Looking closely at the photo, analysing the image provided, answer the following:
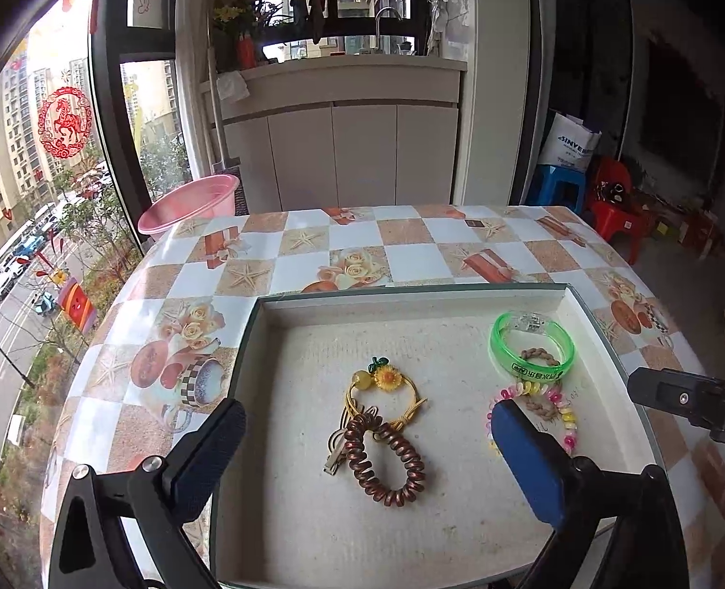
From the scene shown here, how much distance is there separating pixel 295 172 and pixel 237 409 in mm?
1403

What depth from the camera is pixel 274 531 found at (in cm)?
12.8

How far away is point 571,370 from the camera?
0.661 ft

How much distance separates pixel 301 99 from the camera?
1.07m

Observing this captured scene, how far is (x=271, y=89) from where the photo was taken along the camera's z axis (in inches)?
39.91

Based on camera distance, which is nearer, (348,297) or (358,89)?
(348,297)

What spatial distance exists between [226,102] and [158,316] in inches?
48.07

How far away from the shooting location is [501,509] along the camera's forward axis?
0.428ft

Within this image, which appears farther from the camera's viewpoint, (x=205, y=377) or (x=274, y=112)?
(x=274, y=112)

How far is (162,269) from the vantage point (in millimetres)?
320

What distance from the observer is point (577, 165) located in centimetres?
115.3

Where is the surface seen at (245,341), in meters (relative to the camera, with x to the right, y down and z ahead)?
(-0.086, 0.033, 0.203)

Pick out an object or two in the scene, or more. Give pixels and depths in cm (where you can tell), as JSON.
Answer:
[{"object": "shallow tray", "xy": [413, 295], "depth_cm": 24.0}, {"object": "yellow flower charm", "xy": [385, 379], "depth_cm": 20.0}, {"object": "brown spiral hair tie", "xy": [389, 463]}, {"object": "small metal clip", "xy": [335, 456], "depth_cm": 16.2}]

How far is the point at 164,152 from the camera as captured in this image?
3.414 ft

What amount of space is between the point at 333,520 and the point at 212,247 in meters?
0.35

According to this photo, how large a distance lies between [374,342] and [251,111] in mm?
1299

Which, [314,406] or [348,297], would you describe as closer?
[314,406]

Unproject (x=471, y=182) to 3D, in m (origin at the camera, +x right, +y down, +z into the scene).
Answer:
(0.512, -0.539, 1.272)
